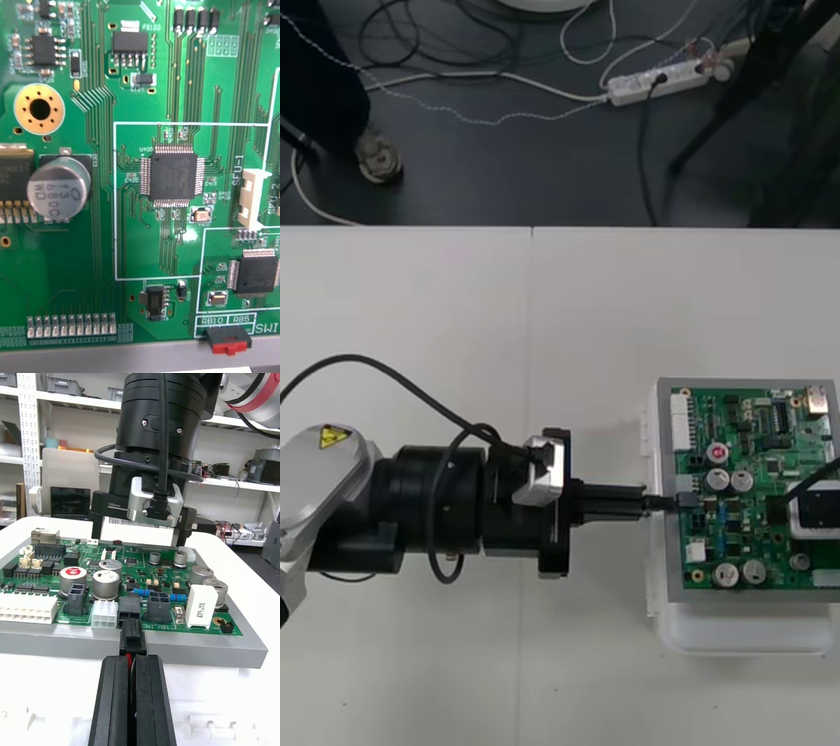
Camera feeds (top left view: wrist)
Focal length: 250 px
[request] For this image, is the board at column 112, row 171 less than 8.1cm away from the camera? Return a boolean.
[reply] True
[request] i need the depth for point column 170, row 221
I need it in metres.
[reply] 0.056
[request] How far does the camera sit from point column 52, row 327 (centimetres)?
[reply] 6.0
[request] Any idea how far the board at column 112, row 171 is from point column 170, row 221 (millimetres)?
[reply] 17
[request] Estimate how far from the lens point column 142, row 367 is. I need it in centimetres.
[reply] 6.6
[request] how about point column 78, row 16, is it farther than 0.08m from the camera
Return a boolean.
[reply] False
